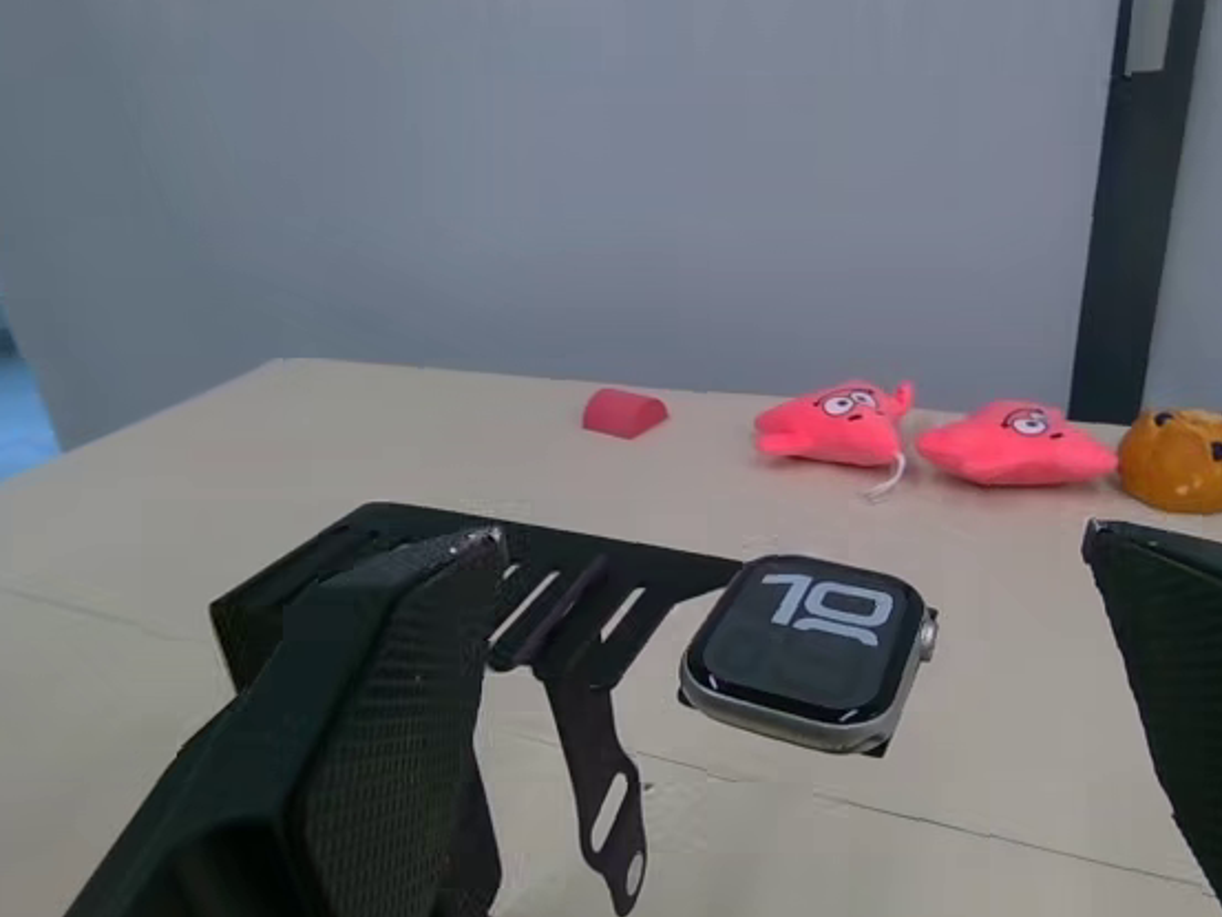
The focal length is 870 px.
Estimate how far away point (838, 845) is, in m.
0.320
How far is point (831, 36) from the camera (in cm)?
70.2
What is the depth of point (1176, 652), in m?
0.086
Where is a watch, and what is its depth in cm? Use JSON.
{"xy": [805, 652], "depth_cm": 13.9}
